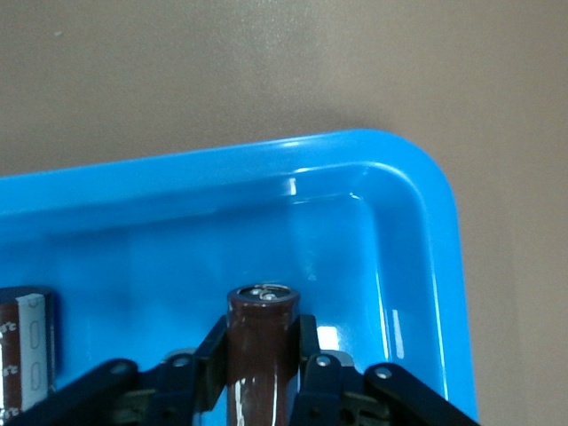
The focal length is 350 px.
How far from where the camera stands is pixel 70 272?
15.0 cm

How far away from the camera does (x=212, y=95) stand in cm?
15.2

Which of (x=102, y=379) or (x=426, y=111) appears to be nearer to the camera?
(x=102, y=379)

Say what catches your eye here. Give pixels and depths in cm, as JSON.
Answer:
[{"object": "tray floor", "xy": [266, 221], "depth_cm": 15.4}, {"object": "dark brown electrolytic capacitor", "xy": [263, 354], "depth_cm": 13.2}]

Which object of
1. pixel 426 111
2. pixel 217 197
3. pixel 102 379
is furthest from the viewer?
pixel 426 111

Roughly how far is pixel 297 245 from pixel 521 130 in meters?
0.119

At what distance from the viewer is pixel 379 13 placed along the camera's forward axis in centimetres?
15.4

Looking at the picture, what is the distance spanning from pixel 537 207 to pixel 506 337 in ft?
0.214

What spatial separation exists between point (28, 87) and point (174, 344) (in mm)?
129

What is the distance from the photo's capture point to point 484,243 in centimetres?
16.3

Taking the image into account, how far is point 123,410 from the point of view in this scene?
0.104m

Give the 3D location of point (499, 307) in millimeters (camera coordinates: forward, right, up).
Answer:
(166, 103, -44)

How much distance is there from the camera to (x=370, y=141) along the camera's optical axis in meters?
0.126

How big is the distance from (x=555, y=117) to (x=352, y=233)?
4.38 inches

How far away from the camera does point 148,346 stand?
155 mm

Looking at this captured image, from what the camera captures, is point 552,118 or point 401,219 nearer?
point 401,219

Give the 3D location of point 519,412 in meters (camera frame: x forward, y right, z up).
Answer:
(0.170, 0.116, -0.097)

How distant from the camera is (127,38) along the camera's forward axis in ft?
0.486
